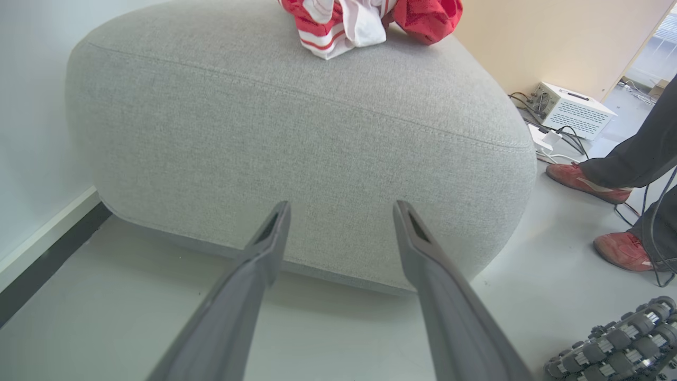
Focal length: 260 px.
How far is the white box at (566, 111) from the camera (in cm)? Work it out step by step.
Real size ≈ 34.6 cm
Endpoints: (529, 99), (606, 124)
Apparent size = √((606 − 529)² + (124 − 99)²) = 81 px
Distance = focal length × real size / apparent size = 260 × 34.6 / 81 = 111.1 cm
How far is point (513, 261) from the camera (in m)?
0.561
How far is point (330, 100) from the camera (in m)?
0.240
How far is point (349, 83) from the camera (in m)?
0.247
